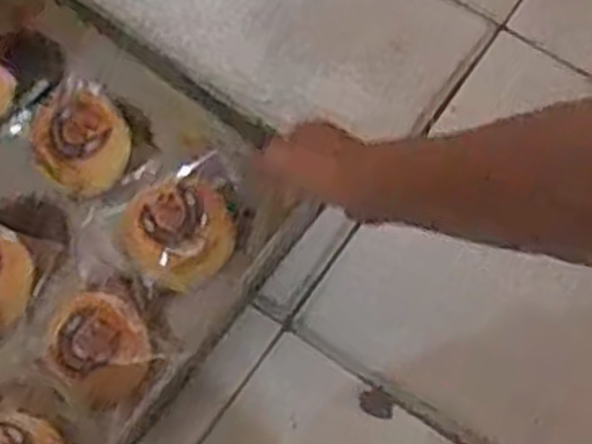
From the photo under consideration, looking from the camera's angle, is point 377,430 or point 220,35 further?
point 220,35

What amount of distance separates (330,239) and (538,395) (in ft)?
0.754

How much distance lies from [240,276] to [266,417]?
149 millimetres

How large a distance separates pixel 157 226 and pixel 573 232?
38.3 centimetres

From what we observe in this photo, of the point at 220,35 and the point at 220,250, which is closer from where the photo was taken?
the point at 220,250

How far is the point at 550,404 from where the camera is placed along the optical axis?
2.671 feet

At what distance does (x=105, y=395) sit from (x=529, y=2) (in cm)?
63.1

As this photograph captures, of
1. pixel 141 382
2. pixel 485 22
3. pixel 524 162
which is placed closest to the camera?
pixel 524 162

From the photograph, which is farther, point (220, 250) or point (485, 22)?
point (485, 22)

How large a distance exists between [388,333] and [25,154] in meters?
0.360

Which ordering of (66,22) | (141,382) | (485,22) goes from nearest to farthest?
(141,382) → (66,22) → (485,22)

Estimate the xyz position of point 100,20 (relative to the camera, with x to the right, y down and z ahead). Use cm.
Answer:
(-17.8, -18.4, 83.5)

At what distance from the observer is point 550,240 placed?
0.498 m

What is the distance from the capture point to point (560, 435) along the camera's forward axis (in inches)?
31.77

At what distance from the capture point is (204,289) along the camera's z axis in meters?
0.784

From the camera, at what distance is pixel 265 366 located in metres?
0.835

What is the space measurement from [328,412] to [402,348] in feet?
0.285

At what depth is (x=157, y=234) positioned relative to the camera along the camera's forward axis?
768 millimetres

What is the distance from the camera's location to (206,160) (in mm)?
821

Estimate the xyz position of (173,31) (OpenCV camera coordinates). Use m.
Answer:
(-0.135, -0.210, 1.010)

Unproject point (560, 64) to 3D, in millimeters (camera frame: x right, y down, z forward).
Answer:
(263, -157, 912)

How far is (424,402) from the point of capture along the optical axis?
0.814 m

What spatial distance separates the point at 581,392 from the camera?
815 mm
